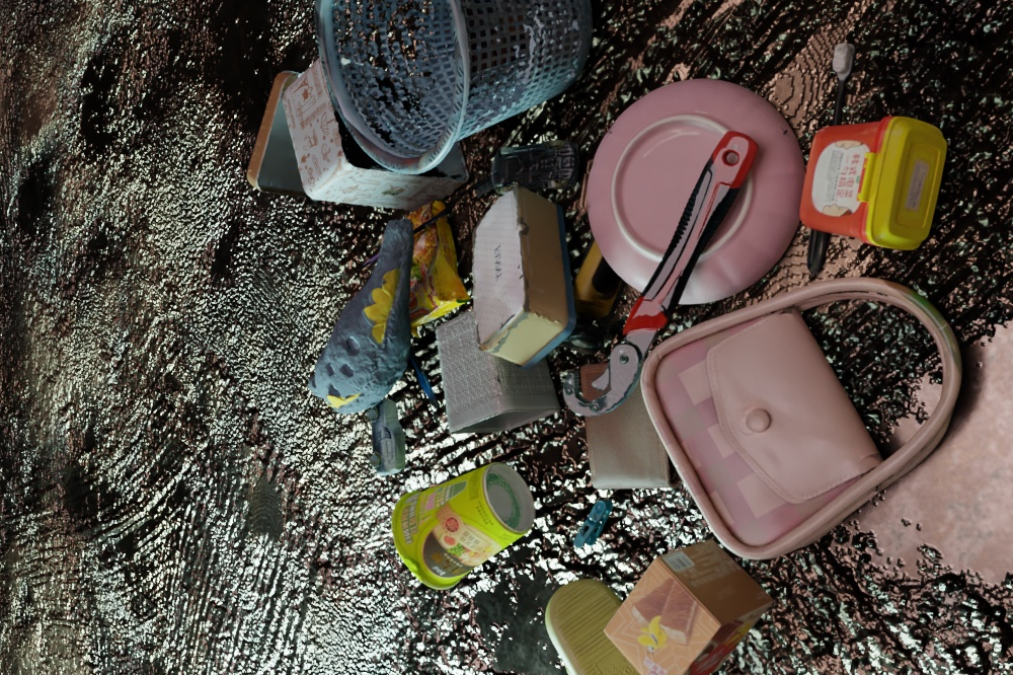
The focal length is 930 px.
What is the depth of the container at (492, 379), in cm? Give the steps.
Edges: (440, 371), (550, 371)
Actual size ≈ 11.2 cm
Size in pixels = 550 − 440 = 110 px
Distance = focal length × actual size / size in pixels = 930 × 11.2 / 110 = 94.7 cm
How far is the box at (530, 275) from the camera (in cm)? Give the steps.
Edges: (512, 188), (533, 364)
Actual size ≈ 17.1 cm
Size in pixels = √((533 − 512)² + (364 − 188)²) = 177 px
Distance = focal length × actual size / size in pixels = 930 × 17.1 / 177 = 89.8 cm
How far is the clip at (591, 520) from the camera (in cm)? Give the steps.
Edges: (609, 499), (579, 547)
Actual size ≈ 5.5 cm
Size in pixels = √((609 − 579)² + (547 − 499)²) = 57 px
Distance = focal length × actual size / size in pixels = 930 × 5.5 / 57 = 89.7 cm
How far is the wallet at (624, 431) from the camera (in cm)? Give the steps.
Edges: (638, 385), (638, 489)
Actual size ≈ 9.7 cm
Size in pixels = 489 − 385 = 104 px
Distance = focal length × actual size / size in pixels = 930 × 9.7 / 104 = 86.7 cm
